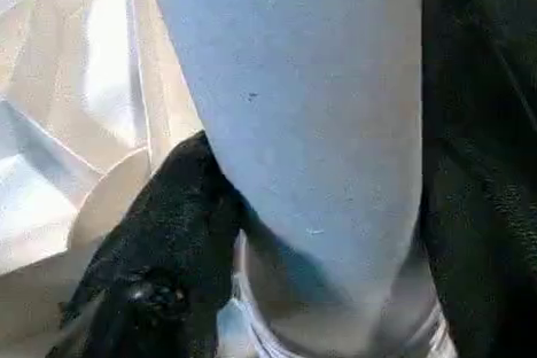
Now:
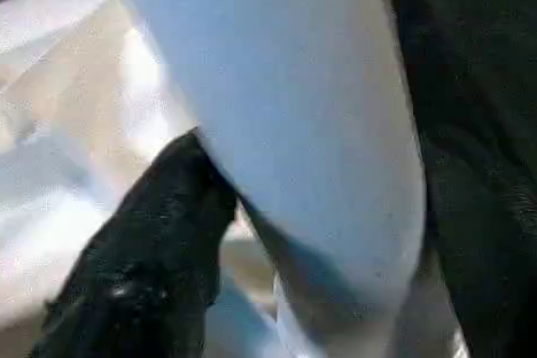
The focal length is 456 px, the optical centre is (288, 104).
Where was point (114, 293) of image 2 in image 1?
on the gripper
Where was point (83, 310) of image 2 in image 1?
on the gripper
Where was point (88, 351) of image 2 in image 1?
on the gripper
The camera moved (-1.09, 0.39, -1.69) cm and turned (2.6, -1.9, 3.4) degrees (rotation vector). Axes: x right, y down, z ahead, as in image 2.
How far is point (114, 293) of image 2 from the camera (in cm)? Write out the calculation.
Match in image 1: it moves with the camera, so can't triangulate
Estimated depth ≈ 6.2 cm
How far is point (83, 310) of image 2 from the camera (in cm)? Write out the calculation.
Match in image 1: it moves with the camera, so can't triangulate
Estimated depth ≈ 6.0 cm
